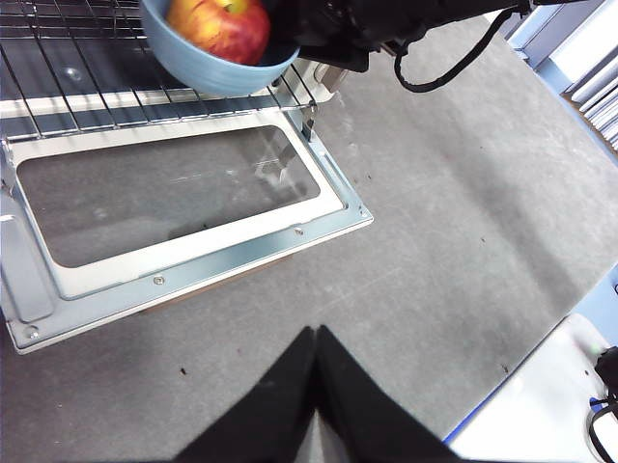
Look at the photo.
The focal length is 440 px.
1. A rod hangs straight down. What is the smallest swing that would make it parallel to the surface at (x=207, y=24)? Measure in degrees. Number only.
34
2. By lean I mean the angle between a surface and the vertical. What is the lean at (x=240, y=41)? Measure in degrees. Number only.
29
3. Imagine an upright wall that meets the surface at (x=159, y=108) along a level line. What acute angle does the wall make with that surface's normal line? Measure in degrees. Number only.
5
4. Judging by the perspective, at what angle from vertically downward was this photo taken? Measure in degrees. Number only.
42
